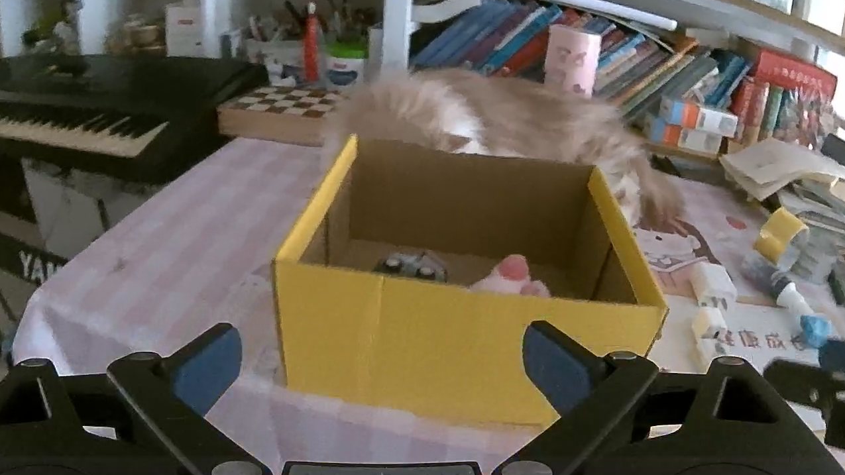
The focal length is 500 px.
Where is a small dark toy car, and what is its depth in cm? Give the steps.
Pixel: (411, 264)
Edges: (382, 260), (446, 269)
Span in the image = sqrt((446 - 382)**2 + (269 - 260)**2) = 65 px
Real span ~ 5.6 cm
Depth = focal length * real span / span in the image = 500 * 5.6 / 65 = 43.1 cm
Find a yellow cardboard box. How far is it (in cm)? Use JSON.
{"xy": [460, 334], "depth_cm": 28.0}
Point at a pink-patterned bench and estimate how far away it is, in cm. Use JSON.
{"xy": [170, 255], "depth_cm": 46.9}
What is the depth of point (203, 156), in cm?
72.8
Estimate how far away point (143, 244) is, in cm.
48.0
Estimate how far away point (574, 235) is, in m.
0.468
